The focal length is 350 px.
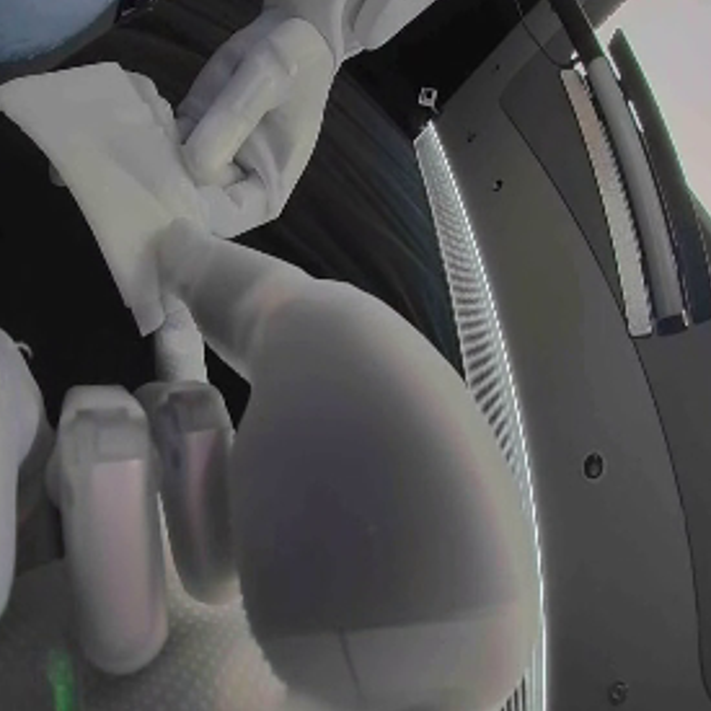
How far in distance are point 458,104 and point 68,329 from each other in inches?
128.78

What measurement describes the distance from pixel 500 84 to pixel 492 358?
1.926 m

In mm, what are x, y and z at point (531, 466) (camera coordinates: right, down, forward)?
(733, 350, 1356)

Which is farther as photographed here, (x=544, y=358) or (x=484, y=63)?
(x=484, y=63)

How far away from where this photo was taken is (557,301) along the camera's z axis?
1568 mm

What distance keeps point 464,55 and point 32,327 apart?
3405 mm

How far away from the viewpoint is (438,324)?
1.743 metres

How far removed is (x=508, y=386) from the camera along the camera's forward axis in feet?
5.158

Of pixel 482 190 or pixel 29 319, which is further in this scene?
pixel 482 190

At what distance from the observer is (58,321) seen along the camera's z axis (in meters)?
0.460

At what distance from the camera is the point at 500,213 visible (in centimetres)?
205.7

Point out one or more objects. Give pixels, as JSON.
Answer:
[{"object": "mask", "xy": [104, 161]}]

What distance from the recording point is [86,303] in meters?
0.516

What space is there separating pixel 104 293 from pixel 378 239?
124.4 centimetres

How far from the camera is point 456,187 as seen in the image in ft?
8.135

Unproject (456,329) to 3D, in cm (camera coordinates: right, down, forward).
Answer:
(55.5, -11.0, 191.2)

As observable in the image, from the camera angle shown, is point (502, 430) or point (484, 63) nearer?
point (502, 430)

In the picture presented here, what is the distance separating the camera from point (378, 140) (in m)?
2.284
